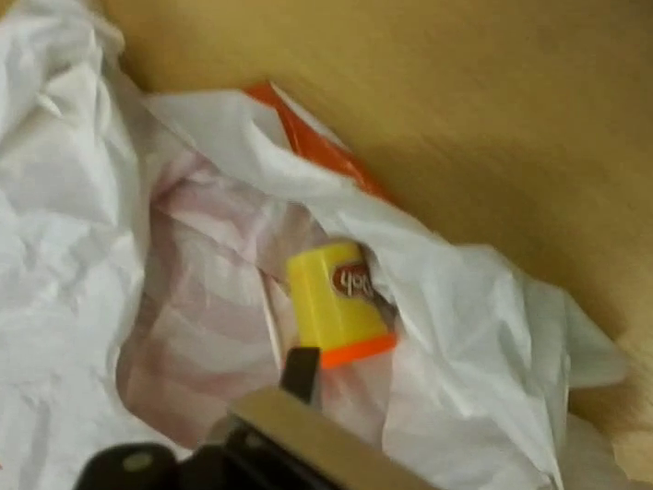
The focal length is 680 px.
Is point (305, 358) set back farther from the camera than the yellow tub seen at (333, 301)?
No.
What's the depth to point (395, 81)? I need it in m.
Around 0.336 m.
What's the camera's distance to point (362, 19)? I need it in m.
Around 0.338 m.
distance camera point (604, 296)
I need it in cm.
Around 30.8 cm.
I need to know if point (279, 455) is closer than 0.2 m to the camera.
Yes.
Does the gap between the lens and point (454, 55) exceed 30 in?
No.
